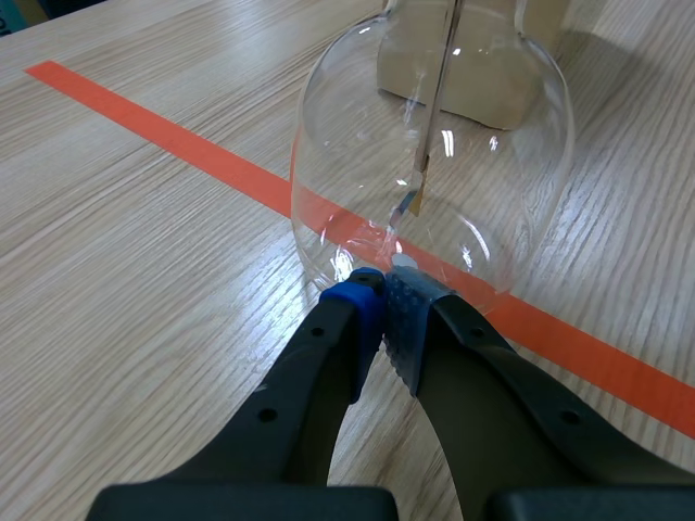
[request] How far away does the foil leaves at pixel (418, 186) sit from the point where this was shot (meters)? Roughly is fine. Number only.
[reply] 0.25
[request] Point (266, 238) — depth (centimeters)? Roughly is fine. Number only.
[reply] 19
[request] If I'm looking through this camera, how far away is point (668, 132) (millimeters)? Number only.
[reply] 256
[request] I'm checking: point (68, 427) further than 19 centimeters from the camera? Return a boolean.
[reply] False
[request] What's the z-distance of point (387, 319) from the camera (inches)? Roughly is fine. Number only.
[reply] 6
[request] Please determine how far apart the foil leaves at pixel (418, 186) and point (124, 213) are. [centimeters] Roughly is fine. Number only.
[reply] 16
